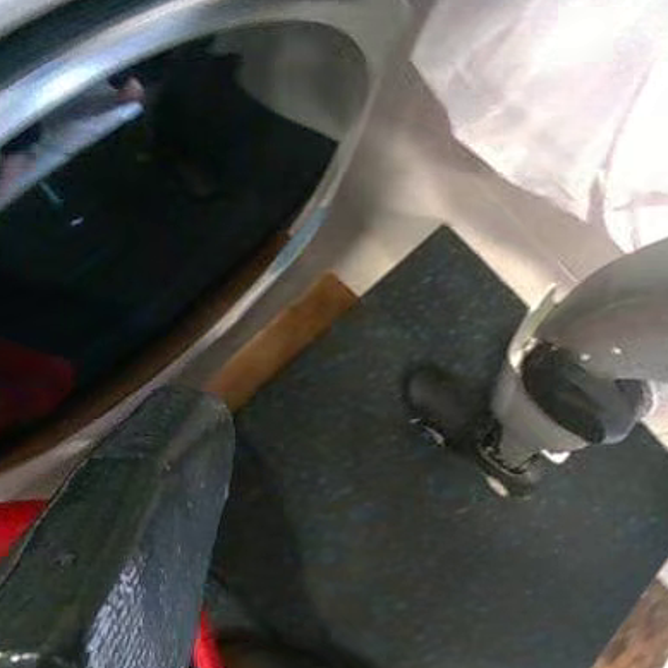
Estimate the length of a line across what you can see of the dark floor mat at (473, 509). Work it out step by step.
Physical size ≈ 47.3 cm
Endpoints: (282, 373), (624, 618)
Size in pixels = √((624 - 282)² + (618 - 373)²) = 421 px
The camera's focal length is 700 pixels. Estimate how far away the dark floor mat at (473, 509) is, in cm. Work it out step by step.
Distance = focal length · physical size / size in pixels = 700 · 47.3 / 421 = 78.6 cm
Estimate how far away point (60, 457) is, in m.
0.546
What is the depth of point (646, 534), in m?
0.821
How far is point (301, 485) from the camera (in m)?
0.736
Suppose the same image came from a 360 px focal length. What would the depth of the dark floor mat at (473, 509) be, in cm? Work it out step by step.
Distance = focal length · physical size / size in pixels = 360 · 47.3 / 421 = 40.4 cm
